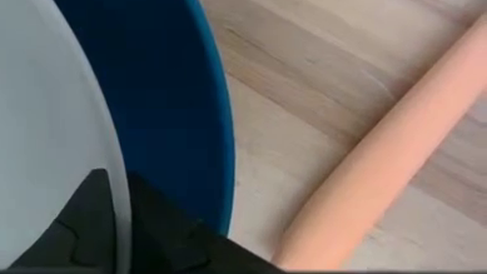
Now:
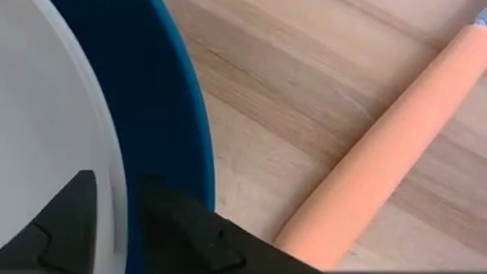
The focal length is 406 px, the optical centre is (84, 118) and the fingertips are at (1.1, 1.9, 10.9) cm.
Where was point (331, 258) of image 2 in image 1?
[344, 244]
